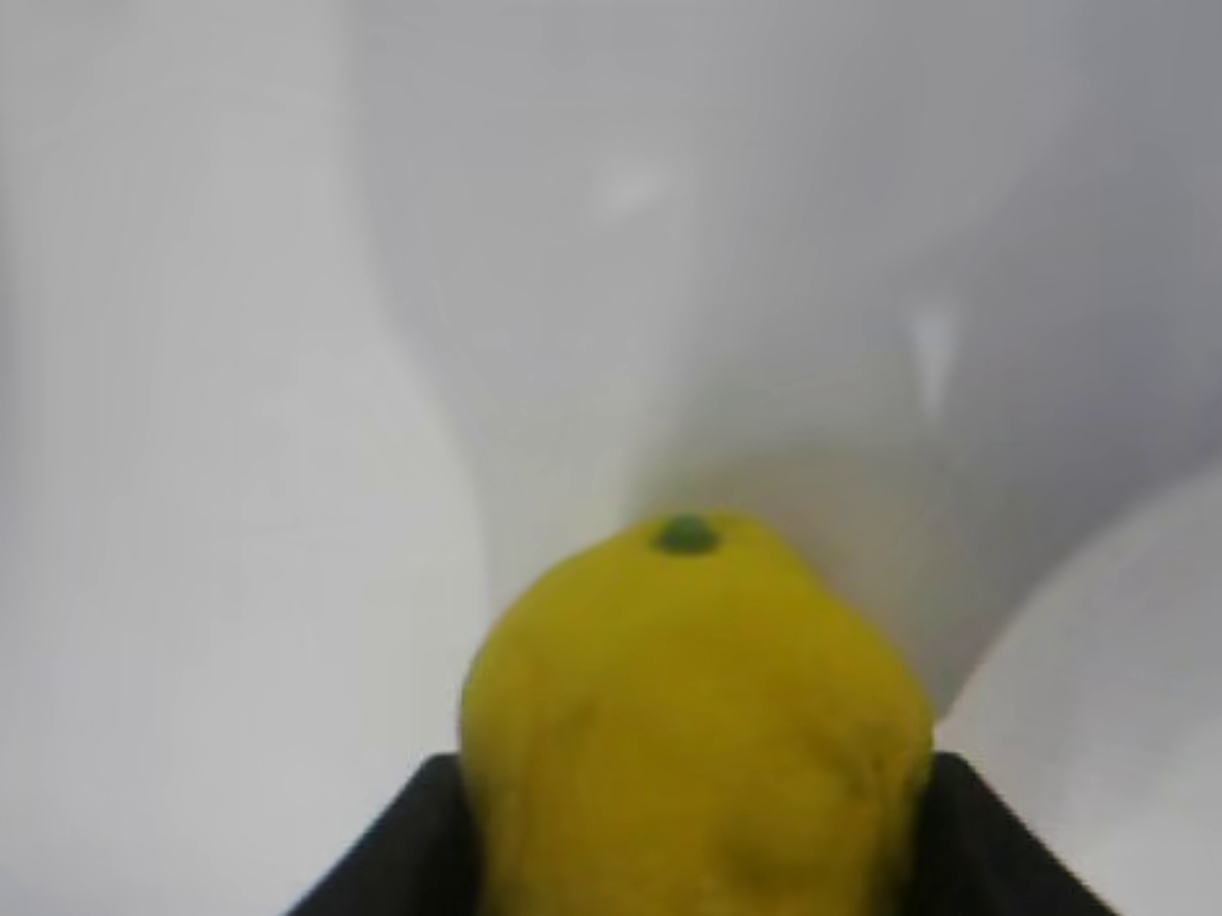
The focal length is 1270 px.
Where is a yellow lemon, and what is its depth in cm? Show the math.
Location: (699, 746)
Endpoints: (483, 878), (904, 878)
Apparent size = 904 - 483 = 421 px
Real size ≈ 3.5 cm
Distance = focal length · real size / apparent size = 1270 · 3.5 / 421 = 10.6 cm
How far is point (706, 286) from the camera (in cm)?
12.8
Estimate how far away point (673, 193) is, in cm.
12.5
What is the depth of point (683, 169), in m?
0.124
